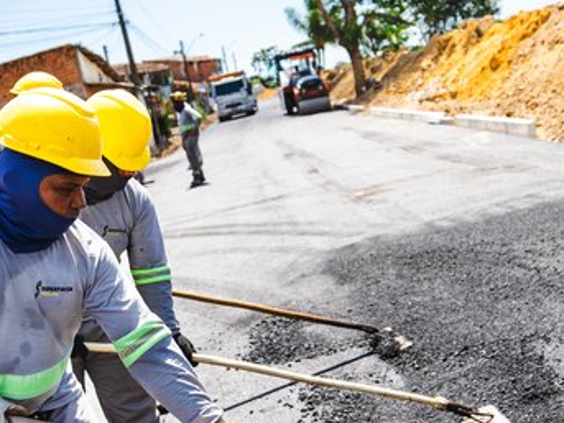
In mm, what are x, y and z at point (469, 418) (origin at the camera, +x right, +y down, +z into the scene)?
(934, 1028, 3200)

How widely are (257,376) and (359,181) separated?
21.3 feet

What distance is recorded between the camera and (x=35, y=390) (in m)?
2.38

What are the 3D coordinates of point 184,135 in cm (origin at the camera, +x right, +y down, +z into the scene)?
(-202, -161, 1458)

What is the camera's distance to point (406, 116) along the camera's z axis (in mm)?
20395

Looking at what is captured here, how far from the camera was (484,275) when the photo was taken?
520 centimetres

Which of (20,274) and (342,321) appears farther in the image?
(342,321)

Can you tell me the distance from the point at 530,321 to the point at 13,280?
3170 mm

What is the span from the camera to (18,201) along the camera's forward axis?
87.3 inches

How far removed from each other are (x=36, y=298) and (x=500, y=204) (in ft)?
19.6

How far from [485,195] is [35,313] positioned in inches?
258

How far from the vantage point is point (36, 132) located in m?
2.16

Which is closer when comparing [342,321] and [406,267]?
[342,321]

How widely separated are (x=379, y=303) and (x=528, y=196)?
3091 mm

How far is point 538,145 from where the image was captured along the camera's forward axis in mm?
10710

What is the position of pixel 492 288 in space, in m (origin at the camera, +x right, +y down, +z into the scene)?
(1.60, 0.58, 4.88)

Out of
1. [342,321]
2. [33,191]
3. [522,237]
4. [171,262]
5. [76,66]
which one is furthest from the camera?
[76,66]

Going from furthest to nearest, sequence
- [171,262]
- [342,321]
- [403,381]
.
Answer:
[171,262] → [342,321] → [403,381]

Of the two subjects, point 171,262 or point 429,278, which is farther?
point 171,262

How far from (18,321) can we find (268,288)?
4.17 metres

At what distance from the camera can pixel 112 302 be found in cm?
253

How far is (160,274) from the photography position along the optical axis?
3.50 metres

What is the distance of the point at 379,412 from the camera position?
3.60 m
